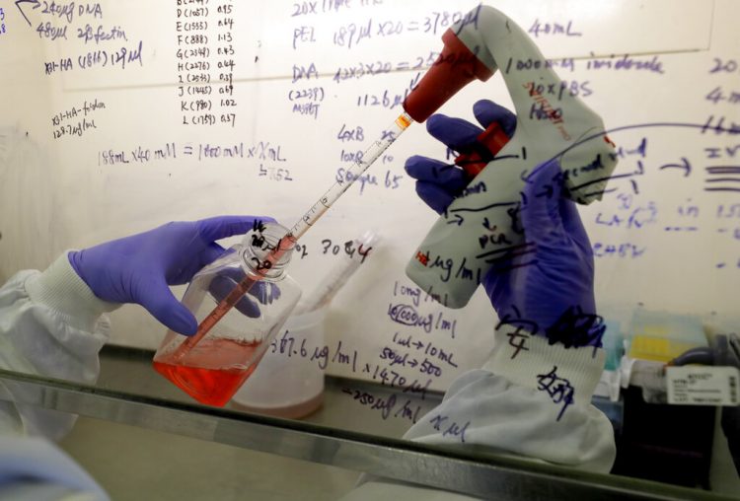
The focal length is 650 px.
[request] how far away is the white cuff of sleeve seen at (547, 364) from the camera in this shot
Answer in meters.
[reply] I'd estimate 0.339 m.
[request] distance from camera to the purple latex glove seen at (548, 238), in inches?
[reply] Roughly 13.1 in.
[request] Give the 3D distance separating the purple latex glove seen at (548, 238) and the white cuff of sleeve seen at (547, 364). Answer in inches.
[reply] That's roughly 2.6 in.
